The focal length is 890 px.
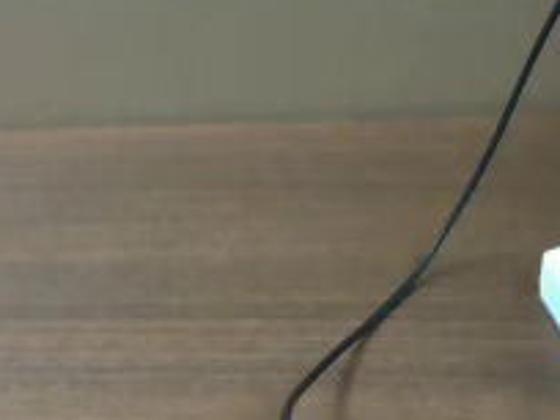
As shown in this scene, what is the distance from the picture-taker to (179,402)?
0.383 meters

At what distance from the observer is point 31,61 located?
2.049ft

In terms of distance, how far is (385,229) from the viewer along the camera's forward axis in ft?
1.603

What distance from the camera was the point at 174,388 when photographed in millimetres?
390

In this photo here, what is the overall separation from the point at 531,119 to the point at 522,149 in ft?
0.161

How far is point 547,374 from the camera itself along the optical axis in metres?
0.376

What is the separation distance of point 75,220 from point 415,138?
222 mm

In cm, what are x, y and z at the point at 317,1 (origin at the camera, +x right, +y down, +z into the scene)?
(2.6, -14.0, 58.7)

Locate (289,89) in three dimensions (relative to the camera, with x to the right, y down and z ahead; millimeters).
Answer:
(8, -85, 621)

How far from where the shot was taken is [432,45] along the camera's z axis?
23.46 inches

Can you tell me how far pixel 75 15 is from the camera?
0.605 meters

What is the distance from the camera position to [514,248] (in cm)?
46.2

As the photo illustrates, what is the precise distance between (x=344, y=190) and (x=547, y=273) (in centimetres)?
16.0

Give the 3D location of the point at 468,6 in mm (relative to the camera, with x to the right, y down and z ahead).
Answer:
(126, -135, 580)

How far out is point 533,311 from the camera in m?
0.414

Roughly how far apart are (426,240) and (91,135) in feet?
0.875
